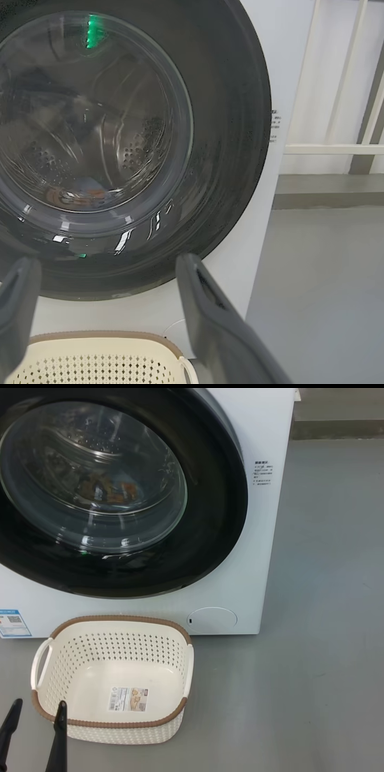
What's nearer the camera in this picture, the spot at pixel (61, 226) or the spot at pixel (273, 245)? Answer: spot at pixel (61, 226)
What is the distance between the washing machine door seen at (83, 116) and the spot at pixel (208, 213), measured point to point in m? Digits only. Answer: 0.207
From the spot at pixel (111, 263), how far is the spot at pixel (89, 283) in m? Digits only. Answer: 0.044
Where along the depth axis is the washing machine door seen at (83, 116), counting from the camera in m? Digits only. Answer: 0.426
